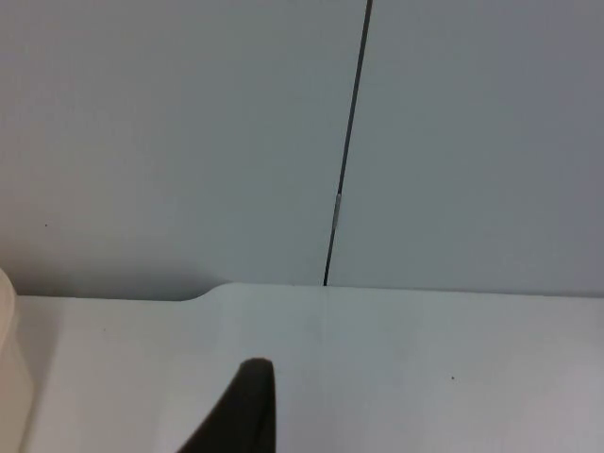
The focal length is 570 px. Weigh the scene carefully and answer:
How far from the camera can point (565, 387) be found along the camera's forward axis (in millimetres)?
592

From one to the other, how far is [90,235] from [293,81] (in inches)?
10.90

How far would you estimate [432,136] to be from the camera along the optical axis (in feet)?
1.589

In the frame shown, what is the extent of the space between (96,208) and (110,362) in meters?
0.155

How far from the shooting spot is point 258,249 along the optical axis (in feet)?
1.989

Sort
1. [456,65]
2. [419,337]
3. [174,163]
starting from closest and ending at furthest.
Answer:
1. [456,65]
2. [174,163]
3. [419,337]

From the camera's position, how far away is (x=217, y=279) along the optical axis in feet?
2.129

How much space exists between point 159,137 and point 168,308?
21.6cm

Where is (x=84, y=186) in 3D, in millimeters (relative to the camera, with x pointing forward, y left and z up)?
(531, 198, 52)

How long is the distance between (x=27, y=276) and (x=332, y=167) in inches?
14.45

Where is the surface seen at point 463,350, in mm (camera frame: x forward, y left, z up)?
(614, -173, -114)

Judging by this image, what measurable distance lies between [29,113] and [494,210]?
0.422 meters

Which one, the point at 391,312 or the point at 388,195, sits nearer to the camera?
the point at 388,195

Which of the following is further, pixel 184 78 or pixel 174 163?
pixel 174 163

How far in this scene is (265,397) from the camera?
0.096 metres

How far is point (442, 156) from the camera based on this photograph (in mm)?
502

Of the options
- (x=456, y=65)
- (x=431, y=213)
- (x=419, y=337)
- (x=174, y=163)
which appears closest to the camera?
(x=456, y=65)

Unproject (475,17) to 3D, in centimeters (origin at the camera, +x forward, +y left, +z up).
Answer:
(40.0, -12.0, 15.6)

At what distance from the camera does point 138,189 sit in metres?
0.533

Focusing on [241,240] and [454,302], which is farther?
[454,302]

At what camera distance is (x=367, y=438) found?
1.766 ft

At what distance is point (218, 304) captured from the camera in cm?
63.6

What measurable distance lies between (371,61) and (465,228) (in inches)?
8.90
